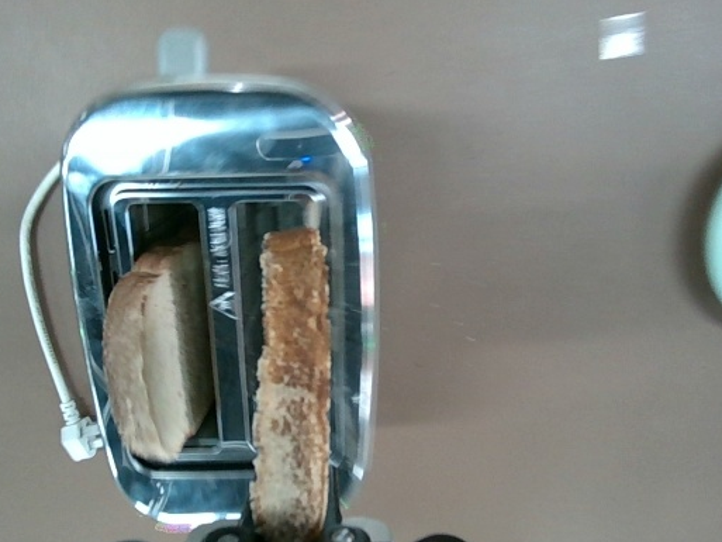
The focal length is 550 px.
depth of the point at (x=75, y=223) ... 0.256 m
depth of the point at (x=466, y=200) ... 0.450 m
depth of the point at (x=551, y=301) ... 0.478 m
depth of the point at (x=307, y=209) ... 0.261 m
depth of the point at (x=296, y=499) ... 0.118 m
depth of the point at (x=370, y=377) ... 0.293 m
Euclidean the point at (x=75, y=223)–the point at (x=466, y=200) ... 0.297 m
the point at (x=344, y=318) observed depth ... 0.277 m
